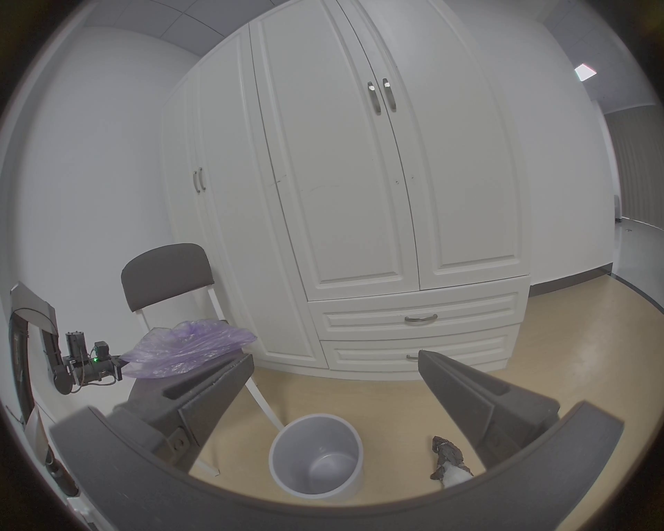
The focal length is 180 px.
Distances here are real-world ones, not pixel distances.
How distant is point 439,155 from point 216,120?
0.858 metres

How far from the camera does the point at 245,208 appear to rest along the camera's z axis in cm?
62.5

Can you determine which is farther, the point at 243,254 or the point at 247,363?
the point at 243,254

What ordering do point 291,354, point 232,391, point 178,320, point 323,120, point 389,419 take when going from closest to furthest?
1. point 232,391
2. point 323,120
3. point 389,419
4. point 291,354
5. point 178,320

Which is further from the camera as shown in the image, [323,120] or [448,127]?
[323,120]

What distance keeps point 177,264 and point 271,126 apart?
2.082 ft

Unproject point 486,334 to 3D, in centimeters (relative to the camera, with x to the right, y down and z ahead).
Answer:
(55.5, 24.6, 49.6)

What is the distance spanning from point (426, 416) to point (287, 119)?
113.8 cm

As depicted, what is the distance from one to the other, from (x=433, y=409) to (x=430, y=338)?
28.3 centimetres

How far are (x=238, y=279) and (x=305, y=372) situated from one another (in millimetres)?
570

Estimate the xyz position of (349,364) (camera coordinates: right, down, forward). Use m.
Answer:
(0.077, 0.427, 0.716)

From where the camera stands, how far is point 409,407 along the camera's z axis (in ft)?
1.782

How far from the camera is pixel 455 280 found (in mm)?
485

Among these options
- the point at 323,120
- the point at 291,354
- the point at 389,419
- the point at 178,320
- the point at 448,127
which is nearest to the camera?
the point at 448,127

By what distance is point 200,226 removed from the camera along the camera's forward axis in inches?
28.79

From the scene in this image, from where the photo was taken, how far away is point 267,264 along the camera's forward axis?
67.2 centimetres

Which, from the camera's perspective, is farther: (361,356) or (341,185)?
(361,356)

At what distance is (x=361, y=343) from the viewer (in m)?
0.658

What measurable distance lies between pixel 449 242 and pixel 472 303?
0.220 m

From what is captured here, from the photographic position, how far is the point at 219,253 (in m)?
0.739

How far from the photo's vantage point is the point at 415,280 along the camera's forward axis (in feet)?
1.729

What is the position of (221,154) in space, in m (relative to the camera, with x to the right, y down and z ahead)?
(-0.450, -0.456, 0.584)

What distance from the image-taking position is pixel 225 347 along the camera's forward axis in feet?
1.377
